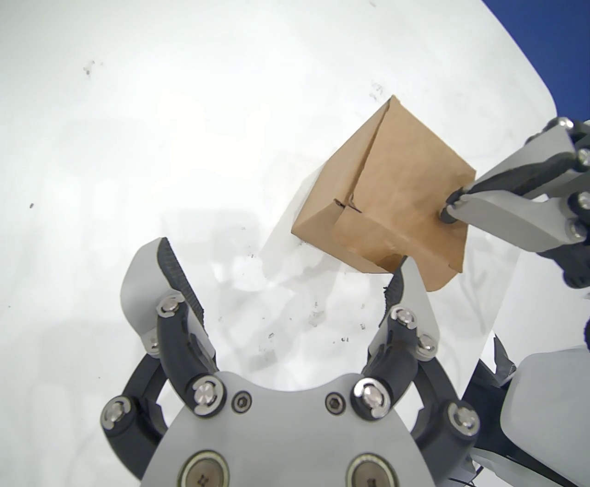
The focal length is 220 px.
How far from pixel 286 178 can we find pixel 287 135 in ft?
0.133

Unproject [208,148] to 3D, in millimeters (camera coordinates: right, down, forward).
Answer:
(-63, -81, 175)

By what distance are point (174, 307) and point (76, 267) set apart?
0.120 m

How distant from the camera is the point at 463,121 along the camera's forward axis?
0.273 m

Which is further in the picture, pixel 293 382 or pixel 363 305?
pixel 363 305

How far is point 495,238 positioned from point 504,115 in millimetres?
207

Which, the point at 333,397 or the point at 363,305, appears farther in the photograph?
the point at 363,305

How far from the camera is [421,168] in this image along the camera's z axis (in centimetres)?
12.7

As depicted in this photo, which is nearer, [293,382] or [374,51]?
[293,382]

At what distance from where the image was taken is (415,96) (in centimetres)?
25.2

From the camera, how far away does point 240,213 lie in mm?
177

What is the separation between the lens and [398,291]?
0.320ft

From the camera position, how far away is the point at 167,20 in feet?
0.579

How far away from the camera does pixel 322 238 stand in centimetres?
16.8

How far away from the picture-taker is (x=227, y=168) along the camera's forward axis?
17.8cm

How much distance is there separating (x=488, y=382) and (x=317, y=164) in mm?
889

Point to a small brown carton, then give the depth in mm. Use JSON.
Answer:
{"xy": [392, 203], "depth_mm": 114}

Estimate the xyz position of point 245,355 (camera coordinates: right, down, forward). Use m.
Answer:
(-0.031, 0.081, 0.166)
